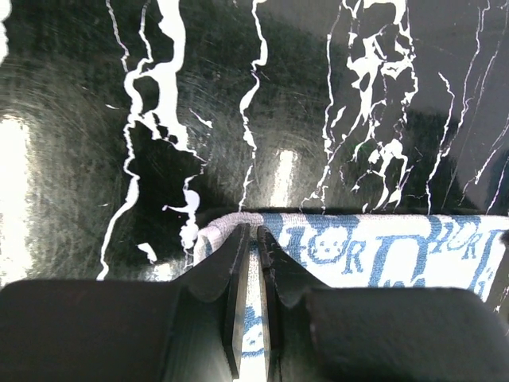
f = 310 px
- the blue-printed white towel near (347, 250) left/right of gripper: right
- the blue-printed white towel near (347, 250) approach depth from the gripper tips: 0.7 centimeters
